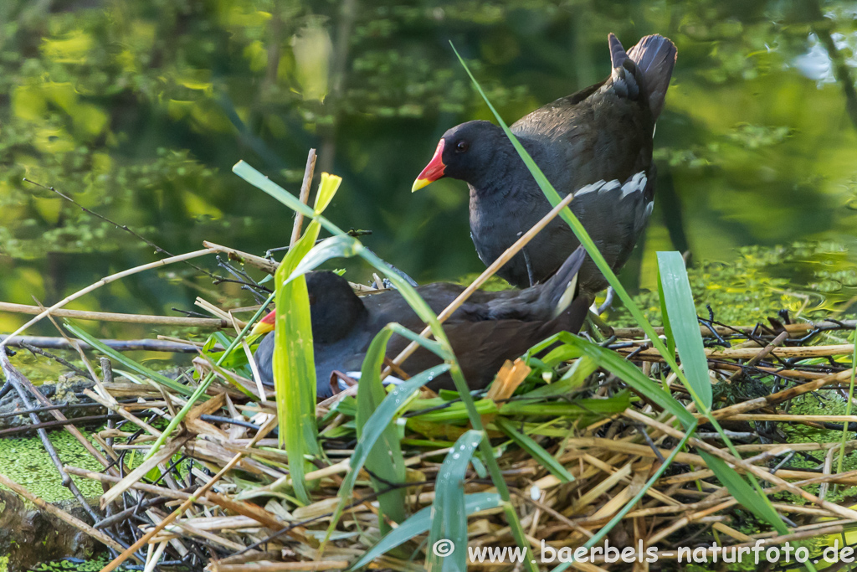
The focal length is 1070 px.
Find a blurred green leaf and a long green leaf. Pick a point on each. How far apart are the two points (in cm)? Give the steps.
Blurred green leaf: at (388, 439), depth ≈ 84.5 cm
Long green leaf: at (298, 348), depth ≈ 86.5 cm
Gap in the image plane ≈ 10.2 cm
Depth gap = 86.5 − 84.5 = 2.0 cm
Distance = √(gap in the image plane² + depth gap²) = √(10.2² + 2.0²) = 10.4 cm
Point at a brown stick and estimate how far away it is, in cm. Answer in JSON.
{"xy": [304, 195], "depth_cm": 107.7}
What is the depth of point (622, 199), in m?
1.51
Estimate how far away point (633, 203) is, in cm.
153.7
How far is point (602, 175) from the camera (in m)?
1.49
